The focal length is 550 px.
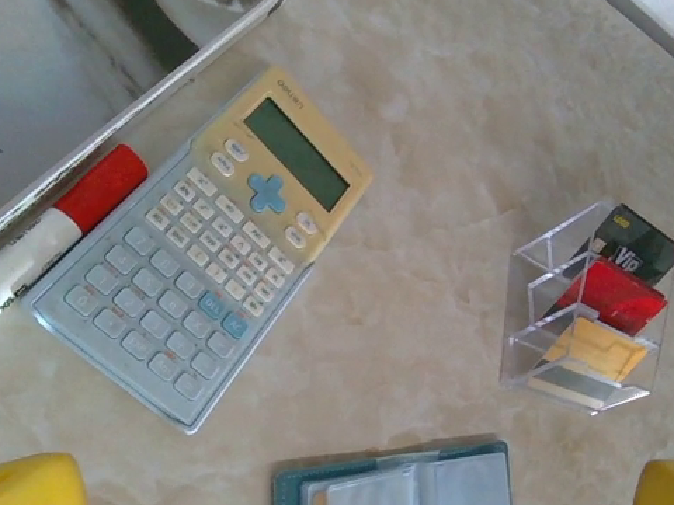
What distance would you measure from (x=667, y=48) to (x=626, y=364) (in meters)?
0.425

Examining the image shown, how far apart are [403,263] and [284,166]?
0.094 m

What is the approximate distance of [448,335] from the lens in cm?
32.9

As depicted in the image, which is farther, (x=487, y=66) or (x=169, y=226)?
(x=487, y=66)

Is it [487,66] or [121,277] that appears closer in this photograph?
[121,277]

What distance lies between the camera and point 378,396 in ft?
0.954

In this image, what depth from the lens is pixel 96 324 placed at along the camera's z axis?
20.4cm

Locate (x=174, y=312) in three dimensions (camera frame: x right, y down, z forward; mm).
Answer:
(-64, 24, 221)

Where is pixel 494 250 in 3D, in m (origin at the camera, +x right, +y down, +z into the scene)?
(0.106, -0.001, 0.369)

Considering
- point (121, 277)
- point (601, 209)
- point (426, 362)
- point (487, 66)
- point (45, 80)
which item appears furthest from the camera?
point (487, 66)

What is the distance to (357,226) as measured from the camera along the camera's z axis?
1.003 ft

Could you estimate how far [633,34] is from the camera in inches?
22.20

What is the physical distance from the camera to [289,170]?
0.887ft

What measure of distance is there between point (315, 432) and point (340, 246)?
97mm

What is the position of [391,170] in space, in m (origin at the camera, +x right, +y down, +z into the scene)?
(0.032, -0.048, 0.329)

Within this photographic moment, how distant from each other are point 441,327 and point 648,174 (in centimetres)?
32.9

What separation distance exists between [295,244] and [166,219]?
0.061 m

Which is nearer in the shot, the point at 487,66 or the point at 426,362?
the point at 426,362

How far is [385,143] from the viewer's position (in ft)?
1.084

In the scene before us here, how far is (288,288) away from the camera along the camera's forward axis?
0.839 ft

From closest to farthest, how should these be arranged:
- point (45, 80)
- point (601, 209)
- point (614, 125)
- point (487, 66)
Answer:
point (45, 80) → point (601, 209) → point (487, 66) → point (614, 125)

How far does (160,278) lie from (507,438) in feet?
0.786

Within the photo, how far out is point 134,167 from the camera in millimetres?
227
